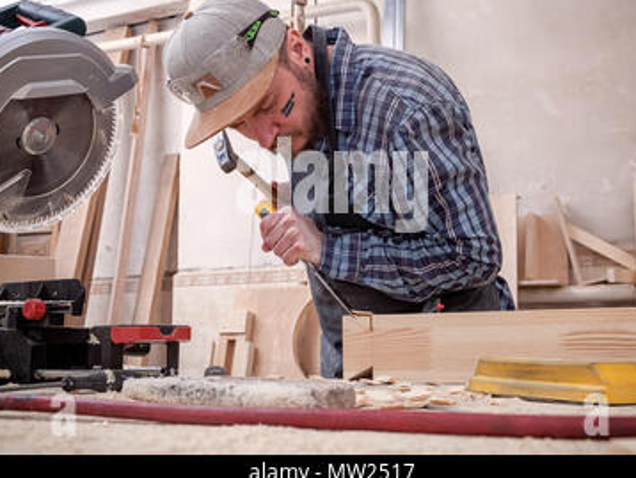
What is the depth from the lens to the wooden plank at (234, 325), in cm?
380.1
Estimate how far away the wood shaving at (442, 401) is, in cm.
111.6
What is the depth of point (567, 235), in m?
3.303
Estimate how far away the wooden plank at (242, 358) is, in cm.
374.1
